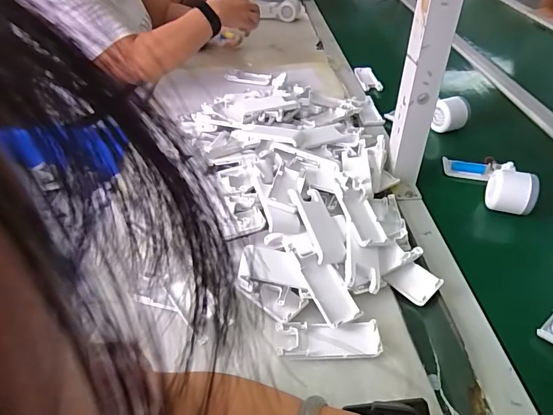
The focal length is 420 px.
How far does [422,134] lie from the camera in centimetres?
58.2

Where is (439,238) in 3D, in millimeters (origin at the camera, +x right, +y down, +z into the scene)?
(218, 41, 562)

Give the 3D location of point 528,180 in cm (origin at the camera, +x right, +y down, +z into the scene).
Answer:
(34.8, -3.7, 58.0)

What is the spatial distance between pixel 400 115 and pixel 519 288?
0.950ft

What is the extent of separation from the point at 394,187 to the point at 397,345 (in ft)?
0.839

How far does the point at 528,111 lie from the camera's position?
81.4 centimetres

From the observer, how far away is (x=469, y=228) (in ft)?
2.091

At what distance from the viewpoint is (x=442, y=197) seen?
66.3 centimetres

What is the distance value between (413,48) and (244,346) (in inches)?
16.36

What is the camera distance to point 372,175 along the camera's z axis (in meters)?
0.605

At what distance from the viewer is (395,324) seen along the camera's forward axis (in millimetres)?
454

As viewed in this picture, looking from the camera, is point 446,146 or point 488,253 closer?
point 488,253

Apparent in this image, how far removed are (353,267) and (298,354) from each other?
4.36 inches

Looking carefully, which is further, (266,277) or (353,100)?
(353,100)

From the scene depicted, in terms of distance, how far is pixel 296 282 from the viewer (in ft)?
1.519

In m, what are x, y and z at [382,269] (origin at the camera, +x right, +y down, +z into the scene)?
(0.124, 0.072, 0.491)

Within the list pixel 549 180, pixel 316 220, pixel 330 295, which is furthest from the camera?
pixel 549 180

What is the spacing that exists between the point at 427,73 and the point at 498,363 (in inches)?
13.60

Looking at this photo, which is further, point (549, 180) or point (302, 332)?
point (549, 180)

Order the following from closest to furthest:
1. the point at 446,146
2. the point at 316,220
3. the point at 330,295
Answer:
the point at 330,295, the point at 316,220, the point at 446,146

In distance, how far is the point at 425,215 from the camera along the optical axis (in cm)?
59.5

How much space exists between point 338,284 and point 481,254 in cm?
27.9

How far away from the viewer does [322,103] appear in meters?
0.808
